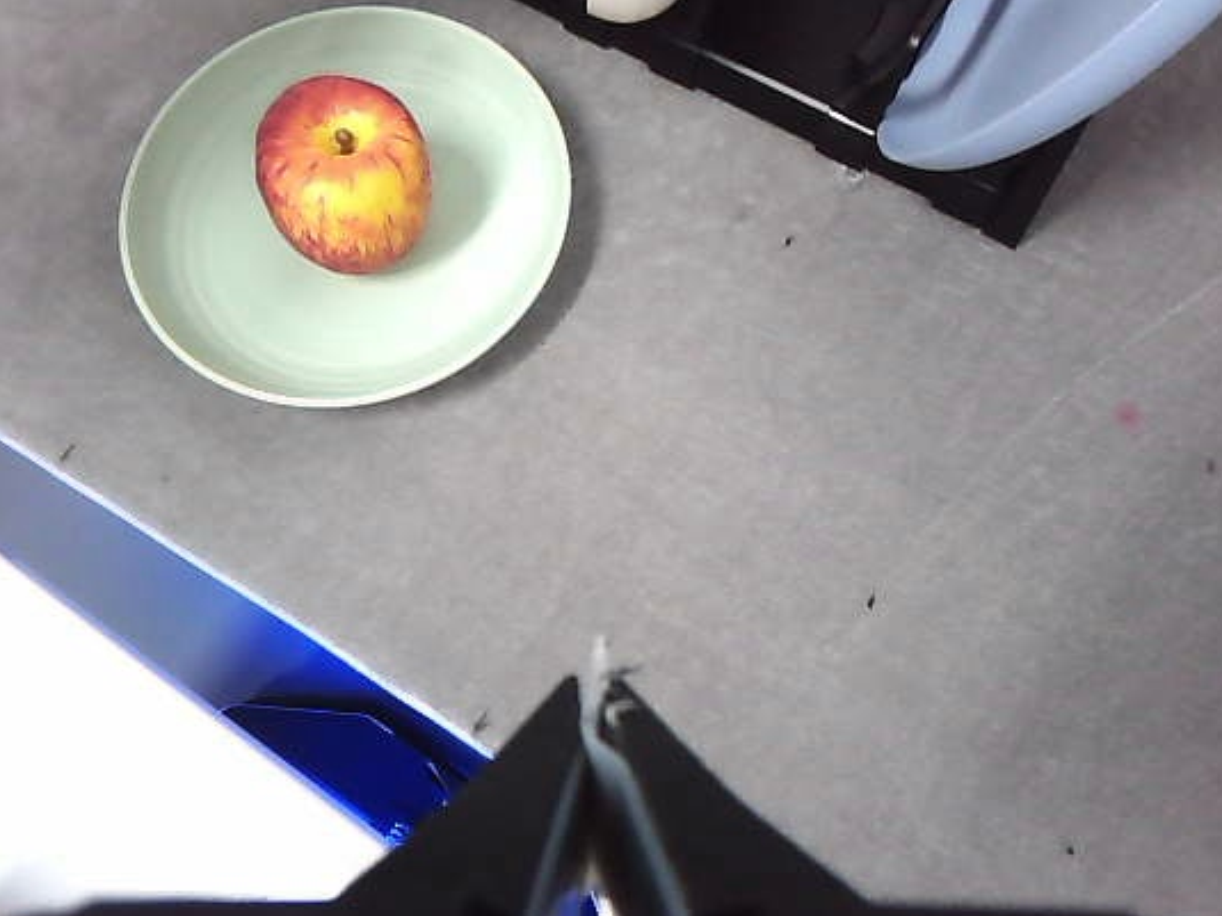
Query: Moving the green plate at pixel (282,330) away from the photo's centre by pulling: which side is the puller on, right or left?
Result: left
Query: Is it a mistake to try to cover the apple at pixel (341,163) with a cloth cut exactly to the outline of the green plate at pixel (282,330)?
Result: no
